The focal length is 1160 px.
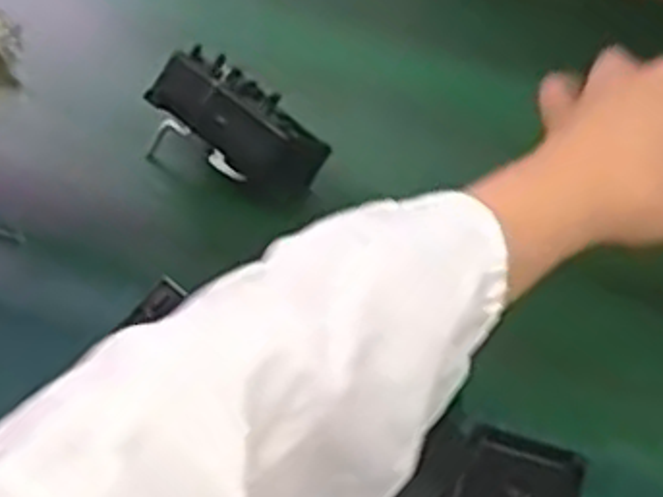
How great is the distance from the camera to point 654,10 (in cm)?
92.6

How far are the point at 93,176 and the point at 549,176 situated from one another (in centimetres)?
36.5

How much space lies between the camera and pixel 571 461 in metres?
0.60

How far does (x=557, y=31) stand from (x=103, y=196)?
1.347ft

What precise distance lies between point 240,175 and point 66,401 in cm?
33.7

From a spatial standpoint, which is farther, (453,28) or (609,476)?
(453,28)

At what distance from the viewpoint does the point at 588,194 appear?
0.50 m

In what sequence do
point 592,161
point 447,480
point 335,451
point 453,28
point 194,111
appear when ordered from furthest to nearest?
point 453,28 > point 194,111 > point 447,480 > point 592,161 > point 335,451

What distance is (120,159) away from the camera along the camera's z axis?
764 millimetres

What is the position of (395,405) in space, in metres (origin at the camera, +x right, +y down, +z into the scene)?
(0.023, 0.058, 0.427)

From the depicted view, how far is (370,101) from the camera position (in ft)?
3.39

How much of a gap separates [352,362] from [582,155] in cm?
15.9

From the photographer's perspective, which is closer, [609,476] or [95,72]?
[609,476]

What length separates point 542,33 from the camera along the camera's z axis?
960mm

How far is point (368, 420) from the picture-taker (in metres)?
0.42

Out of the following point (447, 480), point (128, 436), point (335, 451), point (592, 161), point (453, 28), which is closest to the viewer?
point (128, 436)

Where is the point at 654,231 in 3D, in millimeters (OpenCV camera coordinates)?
(144, -8, 527)

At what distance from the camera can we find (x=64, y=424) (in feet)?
1.22

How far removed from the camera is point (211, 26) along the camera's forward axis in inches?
40.76

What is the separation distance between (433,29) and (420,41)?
0.01 m

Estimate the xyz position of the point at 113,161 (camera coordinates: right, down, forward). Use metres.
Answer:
(-0.145, -0.058, 0.762)

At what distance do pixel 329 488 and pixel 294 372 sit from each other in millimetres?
51
